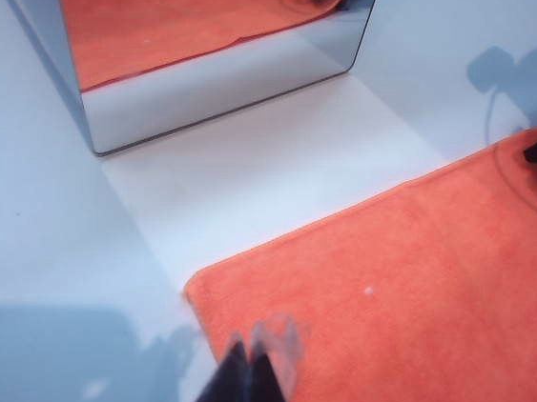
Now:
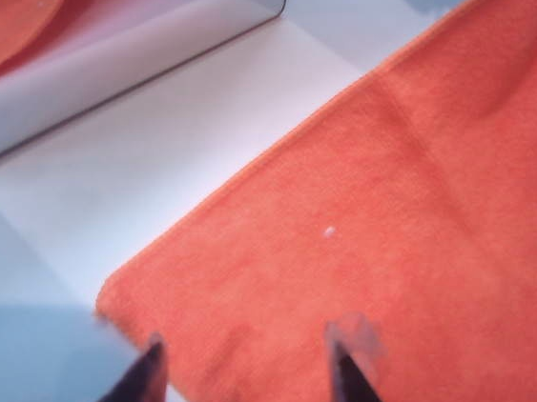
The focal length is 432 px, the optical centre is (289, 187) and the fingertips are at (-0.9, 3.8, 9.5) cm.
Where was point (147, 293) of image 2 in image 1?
[222, 292]
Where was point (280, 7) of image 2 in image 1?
[350, 64]
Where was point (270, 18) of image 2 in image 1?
[339, 73]
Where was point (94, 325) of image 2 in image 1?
[179, 303]
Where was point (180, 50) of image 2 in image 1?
[263, 89]
